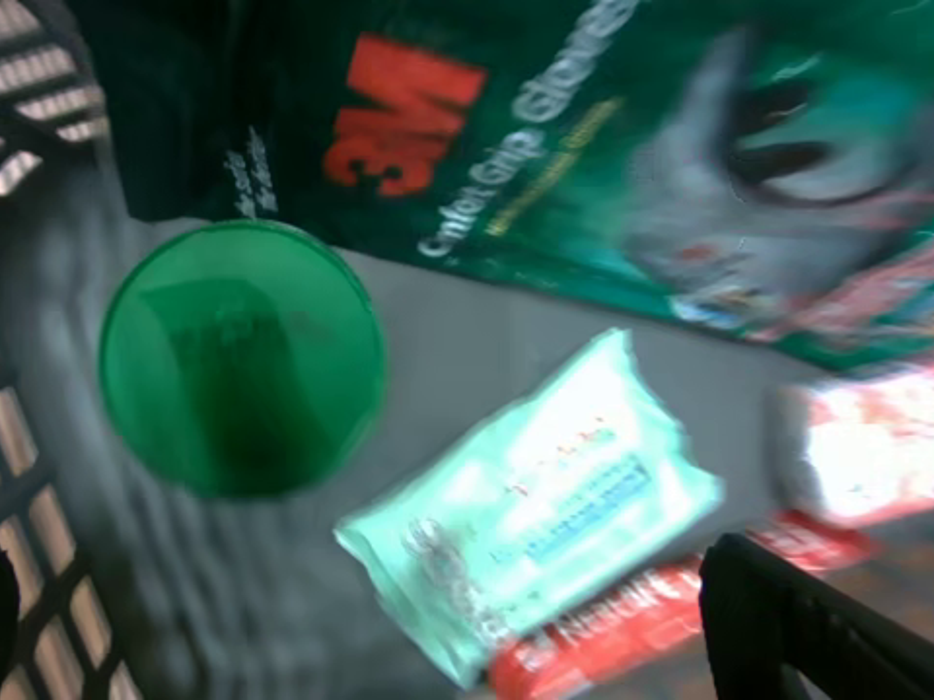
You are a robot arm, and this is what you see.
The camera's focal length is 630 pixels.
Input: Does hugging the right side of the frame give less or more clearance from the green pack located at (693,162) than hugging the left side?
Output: Less
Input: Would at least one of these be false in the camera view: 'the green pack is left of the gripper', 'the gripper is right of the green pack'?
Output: Yes
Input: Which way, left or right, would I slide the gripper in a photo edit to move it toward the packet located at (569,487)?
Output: Right
